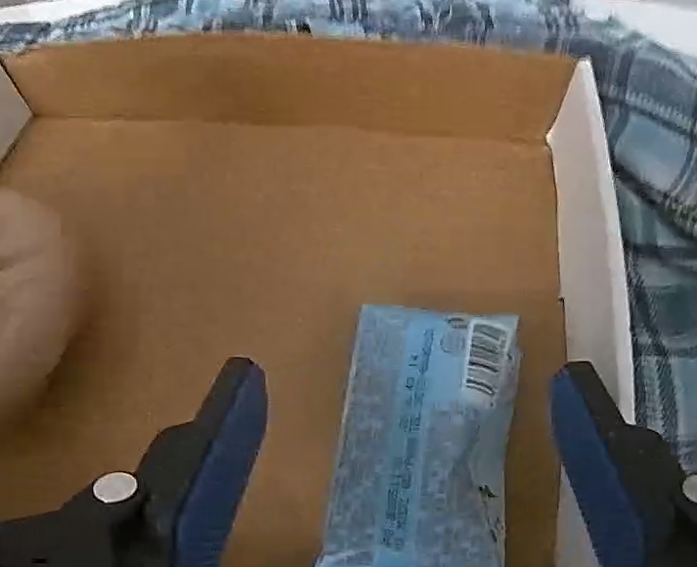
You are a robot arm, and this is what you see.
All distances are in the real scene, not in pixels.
Query: how far between point (x=106, y=33) and point (x=370, y=57)
Round it.
Result: 0.15m
Query: What distance separates point (x=106, y=33) from the camera? Round it.
Result: 0.26m
Query: Does point (x=370, y=57) fall at a range of less than 0.098m from the camera?
Result: No
Query: What's the 3D distance point (x=646, y=435) to point (x=146, y=305)? Round it.
Result: 0.15m
Query: Please compare point (x=646, y=435) and point (x=296, y=41) and say which is nearer to the camera.
Result: Point (x=646, y=435)
Query: Tell me if point (x=322, y=152) is nearer to the camera than 0.14m.
Result: No
